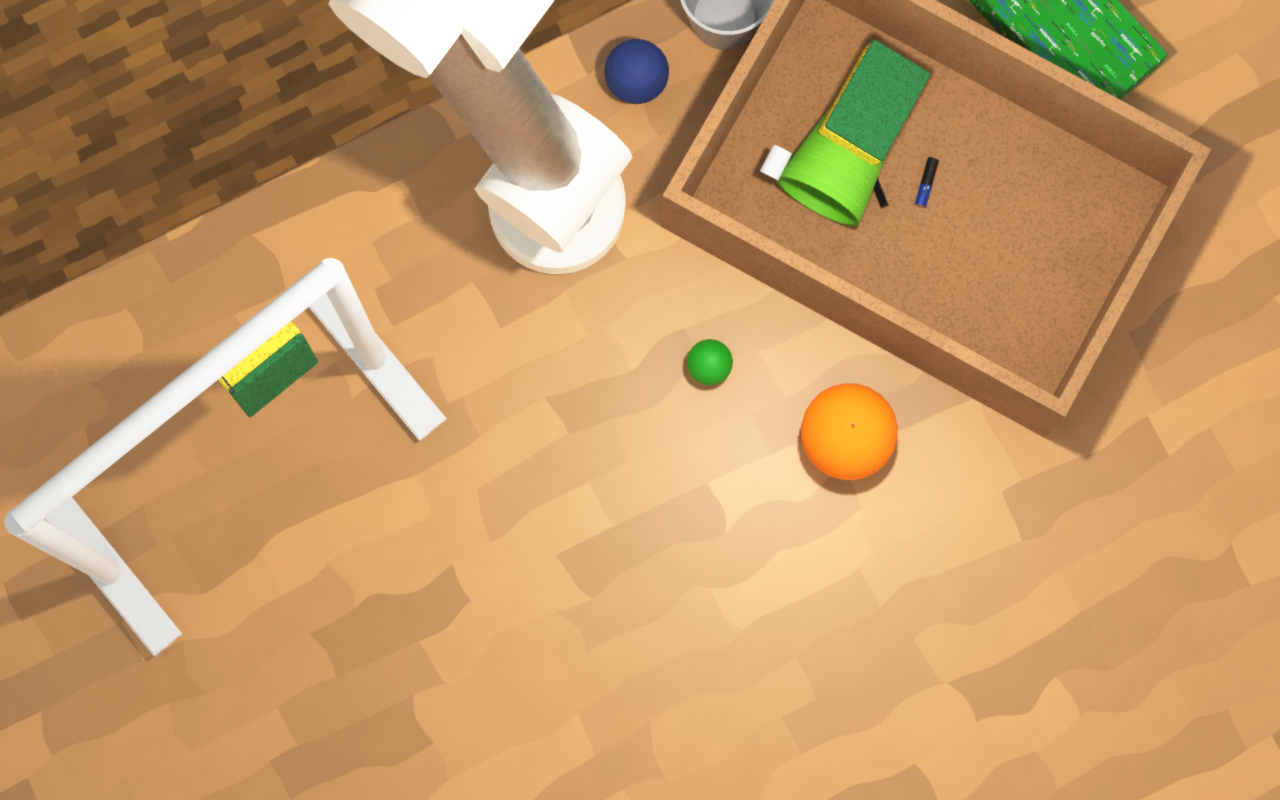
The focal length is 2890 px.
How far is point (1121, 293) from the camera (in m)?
2.400
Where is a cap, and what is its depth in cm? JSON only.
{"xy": [775, 162], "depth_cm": 246.5}
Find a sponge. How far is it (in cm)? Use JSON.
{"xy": [874, 102], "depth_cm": 244.1}
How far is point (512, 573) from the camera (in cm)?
248.1
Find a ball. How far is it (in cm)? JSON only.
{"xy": [709, 362], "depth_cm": 247.1}
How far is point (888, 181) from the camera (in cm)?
253.4
